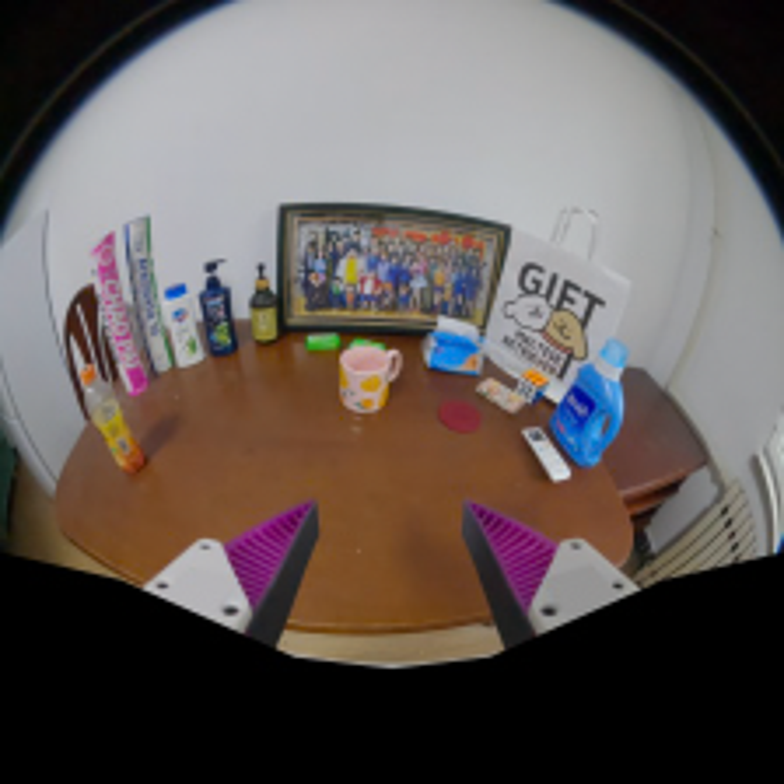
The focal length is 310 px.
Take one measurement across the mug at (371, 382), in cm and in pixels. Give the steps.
Real span: about 13.3 cm
Opposite edges: (371, 344), (371, 411)
Apparent span = 411 - 344 = 67 px
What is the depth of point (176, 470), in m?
0.420
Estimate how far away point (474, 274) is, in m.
0.790
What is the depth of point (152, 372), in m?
0.599
